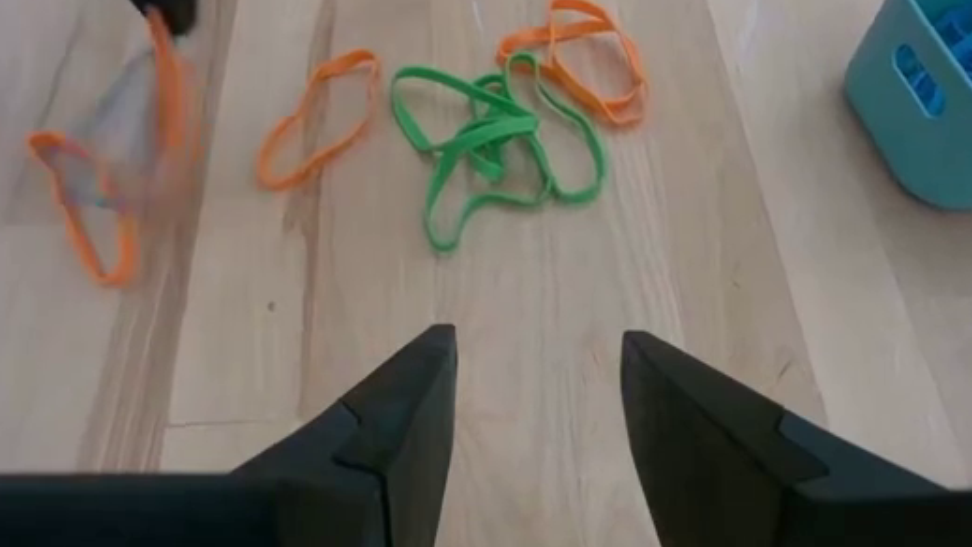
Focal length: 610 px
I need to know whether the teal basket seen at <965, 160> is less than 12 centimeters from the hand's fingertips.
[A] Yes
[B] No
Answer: [B] No
